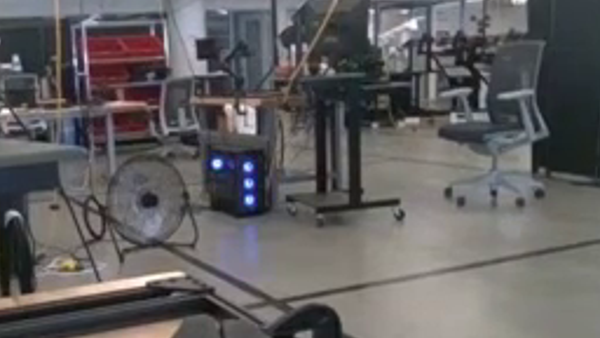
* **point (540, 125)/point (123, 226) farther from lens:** Point (540, 125)
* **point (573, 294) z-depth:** 11.6 feet
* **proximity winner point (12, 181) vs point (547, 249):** Point (12, 181)
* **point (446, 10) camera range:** 22.0 feet
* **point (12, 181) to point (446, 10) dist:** 19.5 feet
